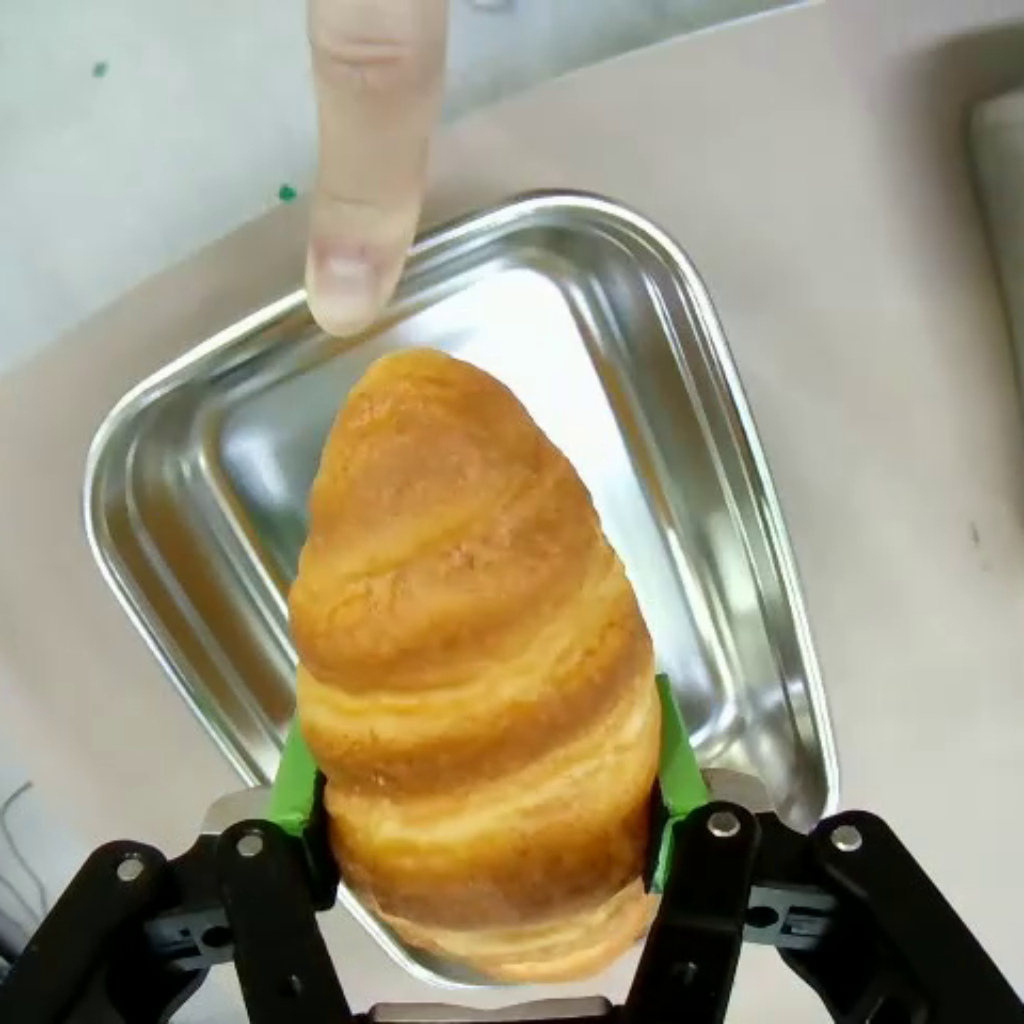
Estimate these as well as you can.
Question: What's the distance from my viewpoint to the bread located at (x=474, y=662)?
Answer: Somewhere near 10.3 cm.

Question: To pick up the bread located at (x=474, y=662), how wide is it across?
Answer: Approximately 5.3 cm.

